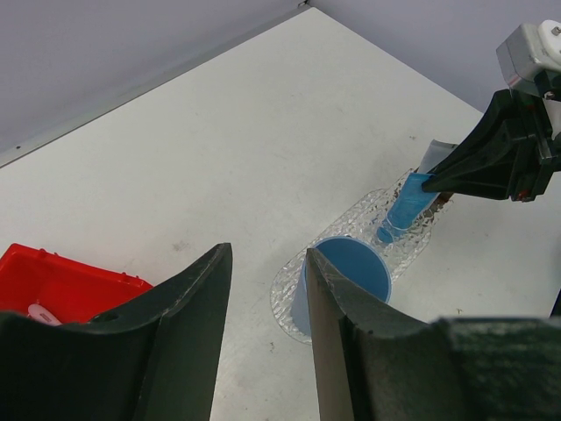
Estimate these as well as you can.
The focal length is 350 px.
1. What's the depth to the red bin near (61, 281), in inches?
15.1in
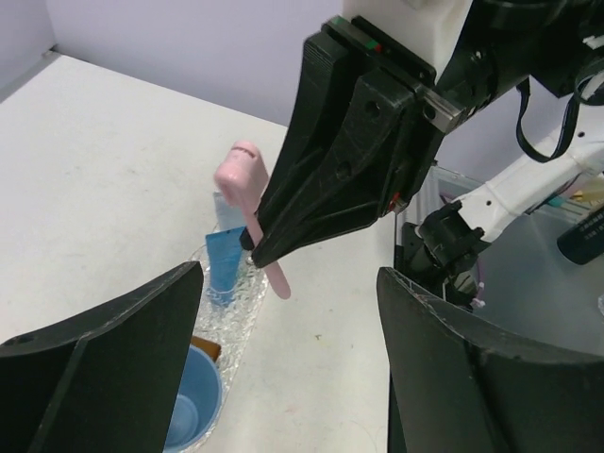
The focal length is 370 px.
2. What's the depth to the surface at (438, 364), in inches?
3.3in
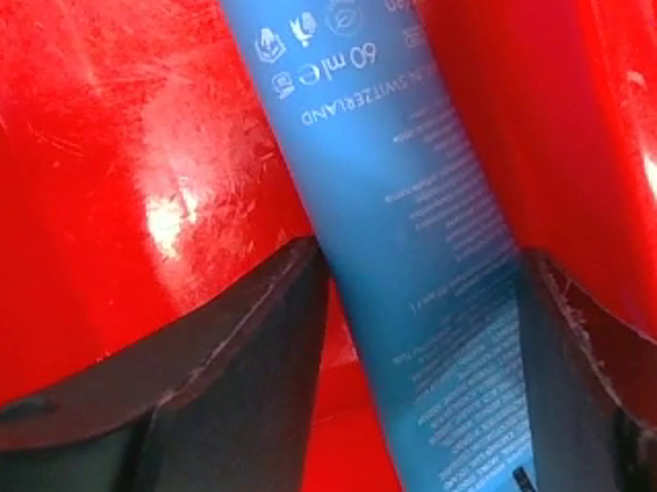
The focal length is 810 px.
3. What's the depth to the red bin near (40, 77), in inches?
6.4in
